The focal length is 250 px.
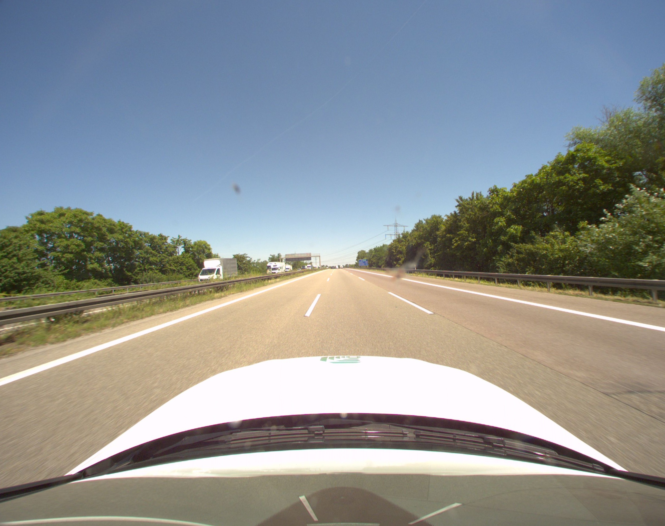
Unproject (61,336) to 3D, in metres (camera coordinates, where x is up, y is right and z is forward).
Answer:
(-1.76, -6.58, 5.95)

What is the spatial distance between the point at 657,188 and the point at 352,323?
16.8 meters

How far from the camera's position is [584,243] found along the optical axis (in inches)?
507

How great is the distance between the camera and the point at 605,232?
37.9ft

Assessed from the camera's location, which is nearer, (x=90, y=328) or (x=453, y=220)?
(x=90, y=328)

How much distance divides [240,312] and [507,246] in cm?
2179

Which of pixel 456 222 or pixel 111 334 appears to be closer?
pixel 111 334

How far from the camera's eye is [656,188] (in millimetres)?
13056

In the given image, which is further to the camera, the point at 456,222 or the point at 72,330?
the point at 456,222

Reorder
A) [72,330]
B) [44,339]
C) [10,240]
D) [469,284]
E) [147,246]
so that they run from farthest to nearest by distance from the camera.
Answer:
1. [147,246]
2. [10,240]
3. [469,284]
4. [72,330]
5. [44,339]

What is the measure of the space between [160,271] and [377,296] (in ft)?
158

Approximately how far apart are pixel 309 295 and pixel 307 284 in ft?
25.3

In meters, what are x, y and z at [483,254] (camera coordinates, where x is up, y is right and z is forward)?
(0.68, 13.87, 23.62)

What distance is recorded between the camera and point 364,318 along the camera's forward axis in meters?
7.00

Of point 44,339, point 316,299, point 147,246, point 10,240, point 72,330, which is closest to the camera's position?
point 44,339

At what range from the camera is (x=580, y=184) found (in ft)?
52.9

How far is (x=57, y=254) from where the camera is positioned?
2796 centimetres

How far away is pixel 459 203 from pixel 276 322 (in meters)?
25.9

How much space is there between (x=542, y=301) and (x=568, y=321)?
349 cm

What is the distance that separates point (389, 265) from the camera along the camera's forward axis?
215ft

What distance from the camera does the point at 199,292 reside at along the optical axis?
534 inches

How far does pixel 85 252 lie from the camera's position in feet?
101

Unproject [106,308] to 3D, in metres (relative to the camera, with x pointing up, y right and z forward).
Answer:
(-1.53, -7.67, 8.27)
